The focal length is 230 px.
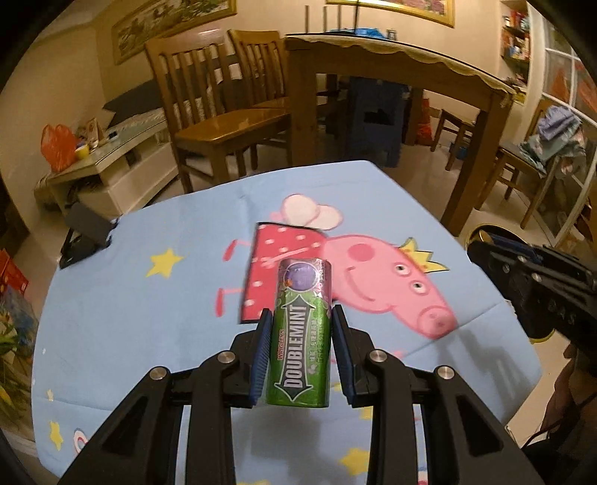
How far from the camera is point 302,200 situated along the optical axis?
0.310 metres

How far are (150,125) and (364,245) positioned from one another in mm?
1523

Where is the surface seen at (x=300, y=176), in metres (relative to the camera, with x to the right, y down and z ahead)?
(0.000, -0.130, 0.354)

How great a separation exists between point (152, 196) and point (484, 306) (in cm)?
156.7

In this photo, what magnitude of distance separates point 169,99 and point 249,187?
2.767 ft

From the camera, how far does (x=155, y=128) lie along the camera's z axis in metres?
1.042

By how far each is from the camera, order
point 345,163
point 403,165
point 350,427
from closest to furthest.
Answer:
point 350,427
point 345,163
point 403,165

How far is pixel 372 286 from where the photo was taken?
0.708 ft

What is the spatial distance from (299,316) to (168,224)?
277 mm

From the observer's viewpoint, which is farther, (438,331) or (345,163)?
(345,163)

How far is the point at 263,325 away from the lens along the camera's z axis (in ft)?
0.331

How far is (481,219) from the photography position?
3.400 feet

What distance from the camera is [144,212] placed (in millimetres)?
323

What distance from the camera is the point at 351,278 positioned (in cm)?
22.3

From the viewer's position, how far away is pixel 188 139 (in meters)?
0.702

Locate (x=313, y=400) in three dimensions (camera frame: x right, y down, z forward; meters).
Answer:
(0.006, 0.063, 0.087)

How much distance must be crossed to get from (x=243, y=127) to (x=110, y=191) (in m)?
0.849

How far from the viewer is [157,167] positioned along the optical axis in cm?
118.3

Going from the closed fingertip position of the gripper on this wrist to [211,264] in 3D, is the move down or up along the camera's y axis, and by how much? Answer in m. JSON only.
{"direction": "up", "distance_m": 0.027}

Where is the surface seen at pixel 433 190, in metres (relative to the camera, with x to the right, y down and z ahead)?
(0.840, -0.420, 1.225)

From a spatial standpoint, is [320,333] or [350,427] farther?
[350,427]

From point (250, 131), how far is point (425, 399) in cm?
85.2

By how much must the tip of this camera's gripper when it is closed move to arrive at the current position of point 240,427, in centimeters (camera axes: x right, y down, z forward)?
(-4.4, 9.3, 0.1)

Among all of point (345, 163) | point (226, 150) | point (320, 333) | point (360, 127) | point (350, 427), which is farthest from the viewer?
point (360, 127)

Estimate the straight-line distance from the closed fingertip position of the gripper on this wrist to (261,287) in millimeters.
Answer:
96

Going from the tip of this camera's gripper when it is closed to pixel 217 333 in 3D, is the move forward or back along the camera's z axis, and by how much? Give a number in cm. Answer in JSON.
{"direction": "forward", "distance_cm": 5.7}

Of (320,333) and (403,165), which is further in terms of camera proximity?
(403,165)
